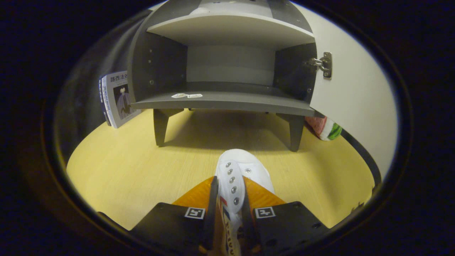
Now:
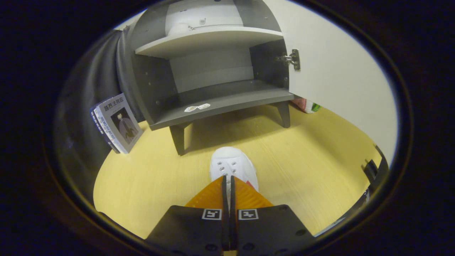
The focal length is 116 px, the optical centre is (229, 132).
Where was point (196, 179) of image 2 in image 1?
[159, 181]
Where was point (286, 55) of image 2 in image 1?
[316, 59]
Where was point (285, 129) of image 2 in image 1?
[291, 152]
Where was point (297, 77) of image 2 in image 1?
[325, 87]
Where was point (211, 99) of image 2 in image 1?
[211, 92]
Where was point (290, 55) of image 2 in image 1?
[320, 59]
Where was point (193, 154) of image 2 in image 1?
[171, 149]
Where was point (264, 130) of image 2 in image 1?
[264, 146]
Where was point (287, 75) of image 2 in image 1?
[312, 85]
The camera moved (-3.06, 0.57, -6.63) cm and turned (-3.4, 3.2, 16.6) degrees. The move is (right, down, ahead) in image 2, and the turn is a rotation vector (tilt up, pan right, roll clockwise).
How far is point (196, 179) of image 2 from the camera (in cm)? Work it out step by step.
Same point in image 1: (159, 181)
Lens distortion: too large to triangulate
Depth ≈ 23.0 cm
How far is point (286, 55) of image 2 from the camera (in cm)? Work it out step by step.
Same point in image 1: (316, 59)
Lens distortion: too large to triangulate
Depth ≈ 19.5 cm
